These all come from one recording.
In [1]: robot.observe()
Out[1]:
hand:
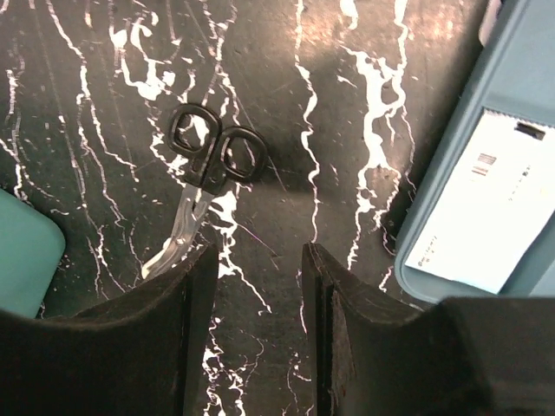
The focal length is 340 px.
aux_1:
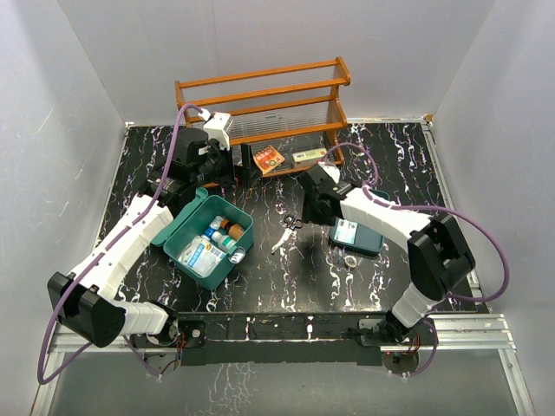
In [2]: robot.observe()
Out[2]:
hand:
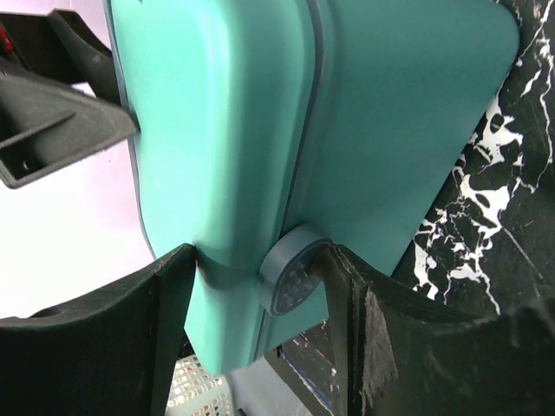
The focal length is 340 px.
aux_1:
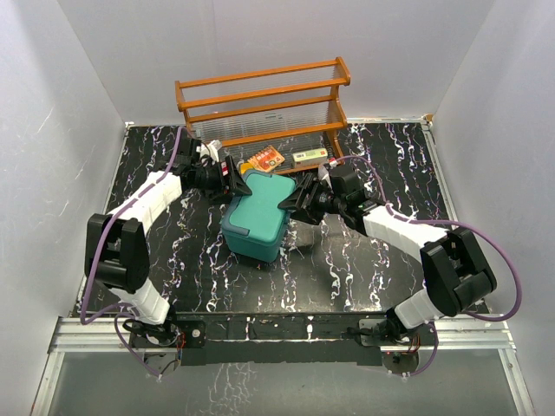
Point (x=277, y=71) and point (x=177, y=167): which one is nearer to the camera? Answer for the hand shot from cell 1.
point (x=277, y=71)
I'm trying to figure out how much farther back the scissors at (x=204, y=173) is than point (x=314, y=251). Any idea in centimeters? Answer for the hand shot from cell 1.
8.0
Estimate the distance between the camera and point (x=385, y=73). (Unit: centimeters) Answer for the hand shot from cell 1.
17.7
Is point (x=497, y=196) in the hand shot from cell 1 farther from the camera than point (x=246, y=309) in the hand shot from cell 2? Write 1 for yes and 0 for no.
1
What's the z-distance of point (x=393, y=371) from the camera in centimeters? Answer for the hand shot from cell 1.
5.4
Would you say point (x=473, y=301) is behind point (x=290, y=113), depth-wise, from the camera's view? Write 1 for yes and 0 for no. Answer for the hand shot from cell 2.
1
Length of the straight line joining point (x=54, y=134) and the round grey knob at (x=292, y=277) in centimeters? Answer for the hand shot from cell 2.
15.8
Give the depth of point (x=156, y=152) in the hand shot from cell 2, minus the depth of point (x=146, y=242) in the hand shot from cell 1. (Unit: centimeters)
-7.9
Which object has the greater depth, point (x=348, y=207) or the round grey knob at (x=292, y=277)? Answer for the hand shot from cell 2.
point (x=348, y=207)
